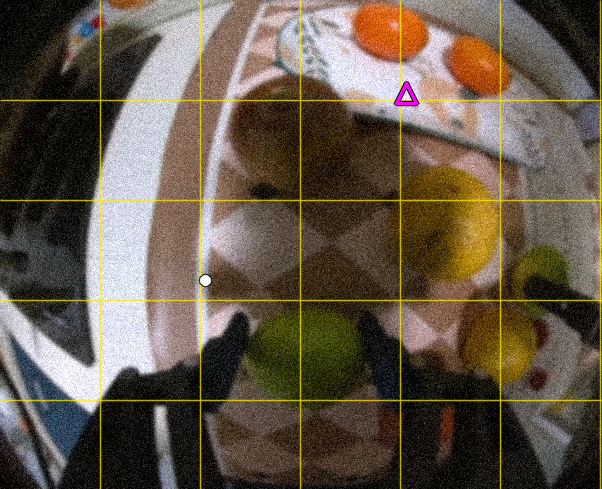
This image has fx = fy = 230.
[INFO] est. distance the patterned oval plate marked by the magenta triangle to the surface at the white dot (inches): 7.8
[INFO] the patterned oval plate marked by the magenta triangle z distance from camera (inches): 5.2
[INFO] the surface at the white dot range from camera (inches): 5.4
